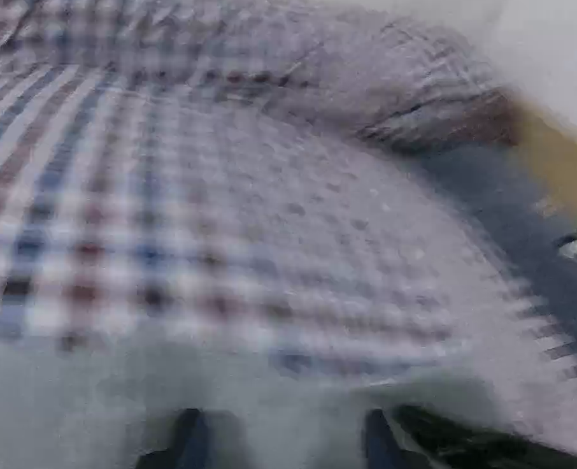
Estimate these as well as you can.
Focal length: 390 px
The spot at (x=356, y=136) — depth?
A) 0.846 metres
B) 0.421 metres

A

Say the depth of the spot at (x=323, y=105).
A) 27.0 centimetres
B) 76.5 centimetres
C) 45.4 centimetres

B

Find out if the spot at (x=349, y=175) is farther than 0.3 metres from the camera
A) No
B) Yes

B

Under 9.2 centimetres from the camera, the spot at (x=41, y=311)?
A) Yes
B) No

B

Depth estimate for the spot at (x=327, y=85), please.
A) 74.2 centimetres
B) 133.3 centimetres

A

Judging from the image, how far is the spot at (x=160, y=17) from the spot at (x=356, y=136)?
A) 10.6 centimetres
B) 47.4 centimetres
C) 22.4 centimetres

B

